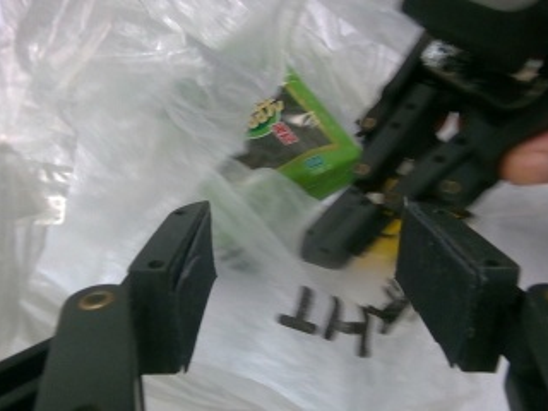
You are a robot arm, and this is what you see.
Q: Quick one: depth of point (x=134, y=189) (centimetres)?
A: 19.7 centimetres
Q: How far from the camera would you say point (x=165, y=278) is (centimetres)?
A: 7.2 centimetres
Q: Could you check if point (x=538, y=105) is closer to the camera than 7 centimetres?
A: no
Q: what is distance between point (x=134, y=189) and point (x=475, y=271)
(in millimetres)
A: 172 millimetres
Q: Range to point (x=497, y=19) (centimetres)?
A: 11.3 centimetres
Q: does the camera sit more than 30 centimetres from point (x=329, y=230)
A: no
